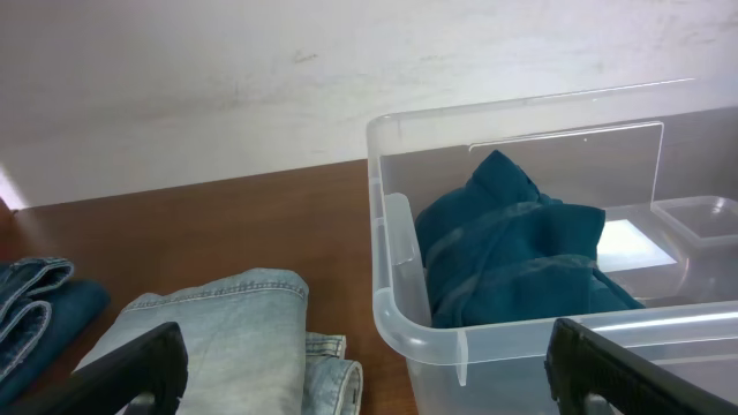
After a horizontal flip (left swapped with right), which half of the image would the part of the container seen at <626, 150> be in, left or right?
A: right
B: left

B: left

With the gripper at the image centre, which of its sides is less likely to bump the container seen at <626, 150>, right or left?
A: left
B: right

A: left

